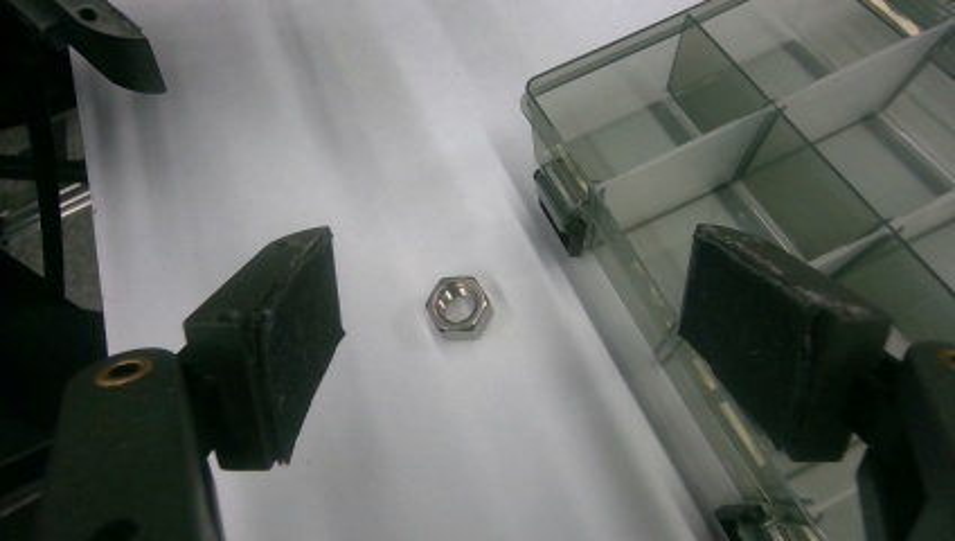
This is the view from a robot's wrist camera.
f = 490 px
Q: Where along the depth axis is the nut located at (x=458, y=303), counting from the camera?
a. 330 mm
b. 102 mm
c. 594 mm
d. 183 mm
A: d
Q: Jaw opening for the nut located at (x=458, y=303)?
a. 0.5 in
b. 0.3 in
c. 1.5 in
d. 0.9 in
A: d
